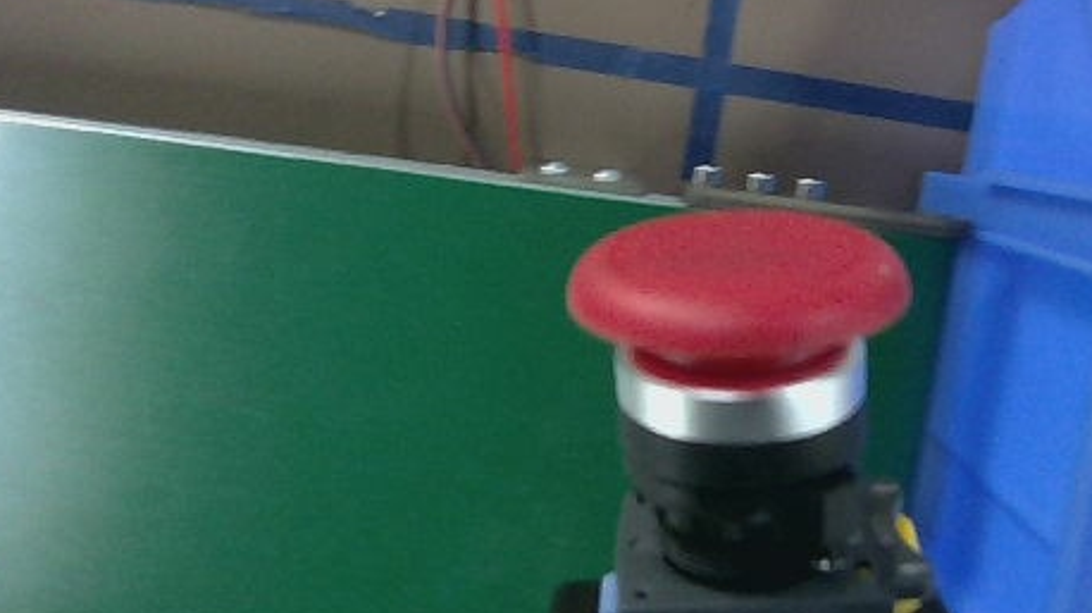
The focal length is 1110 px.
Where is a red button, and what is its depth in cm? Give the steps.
Pixel: (737, 299)
Edges: (568, 298), (909, 298)
Size in the image = 909 − 568 = 341 px
Real size ≈ 4.3 cm
Depth = focal length × real size / size in the image = 1110 × 4.3 / 341 = 14.0 cm
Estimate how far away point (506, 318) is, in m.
0.290
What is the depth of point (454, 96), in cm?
35.1
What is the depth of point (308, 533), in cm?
29.2
